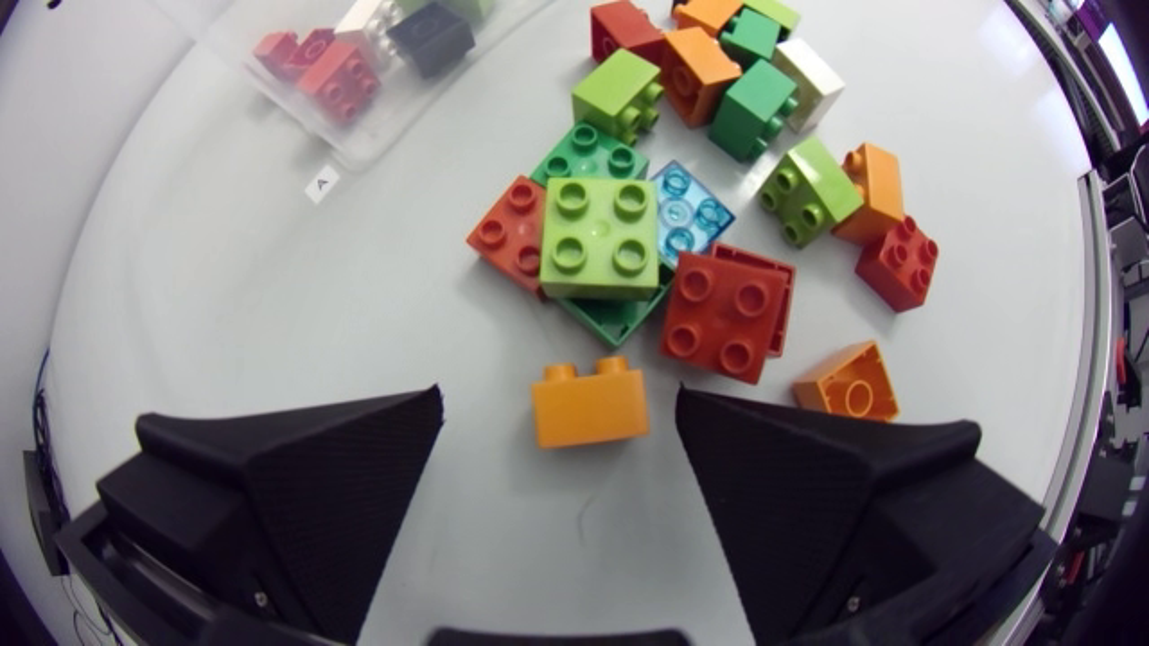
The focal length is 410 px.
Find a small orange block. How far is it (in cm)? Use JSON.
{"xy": [589, 402], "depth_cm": 11.0}
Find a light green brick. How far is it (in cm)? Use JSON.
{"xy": [600, 234], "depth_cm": 10.8}
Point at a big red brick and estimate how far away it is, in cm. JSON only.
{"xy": [729, 309], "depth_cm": 10.4}
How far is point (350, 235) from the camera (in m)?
0.163
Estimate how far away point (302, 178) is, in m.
0.174
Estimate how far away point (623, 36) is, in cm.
13.8
